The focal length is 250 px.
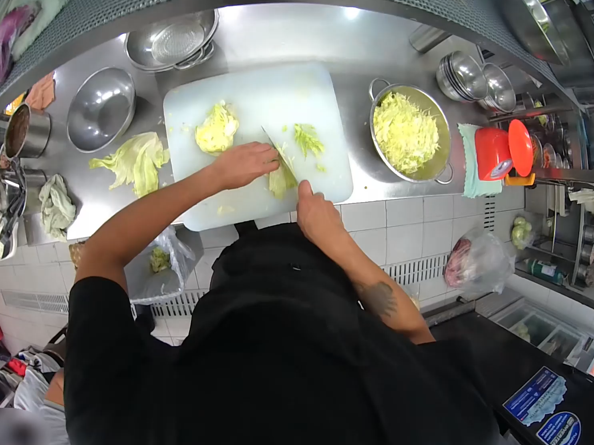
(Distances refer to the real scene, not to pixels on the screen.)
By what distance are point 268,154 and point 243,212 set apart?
0.14 meters

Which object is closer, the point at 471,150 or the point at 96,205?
the point at 96,205

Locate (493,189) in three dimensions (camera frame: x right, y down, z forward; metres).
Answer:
(0.693, -0.121, 0.661)

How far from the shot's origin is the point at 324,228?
16.62 inches

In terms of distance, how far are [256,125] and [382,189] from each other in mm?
345

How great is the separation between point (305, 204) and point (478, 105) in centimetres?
73.7

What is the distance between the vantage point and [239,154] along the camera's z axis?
16.80 inches

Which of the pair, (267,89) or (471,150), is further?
(471,150)

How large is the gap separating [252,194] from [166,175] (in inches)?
8.49

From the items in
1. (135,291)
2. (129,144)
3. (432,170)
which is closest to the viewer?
(129,144)

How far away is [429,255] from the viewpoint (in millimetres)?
1627

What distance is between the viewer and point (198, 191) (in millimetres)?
396

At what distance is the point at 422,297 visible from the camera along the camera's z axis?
1.64m

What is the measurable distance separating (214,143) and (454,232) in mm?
1797

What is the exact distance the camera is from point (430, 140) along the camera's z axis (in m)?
0.52

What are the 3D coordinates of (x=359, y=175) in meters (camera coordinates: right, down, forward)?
(0.153, -0.116, 0.591)

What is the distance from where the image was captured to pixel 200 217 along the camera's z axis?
511 mm

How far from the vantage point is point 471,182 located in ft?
2.07

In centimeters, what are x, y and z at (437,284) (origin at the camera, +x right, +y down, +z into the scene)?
(109.5, 47.5, 166.5)

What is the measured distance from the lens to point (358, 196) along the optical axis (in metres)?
0.59

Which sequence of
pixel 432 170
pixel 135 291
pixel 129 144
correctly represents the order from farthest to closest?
pixel 135 291 > pixel 432 170 > pixel 129 144

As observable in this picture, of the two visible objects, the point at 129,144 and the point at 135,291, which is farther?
the point at 135,291

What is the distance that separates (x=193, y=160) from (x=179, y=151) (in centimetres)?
3.8
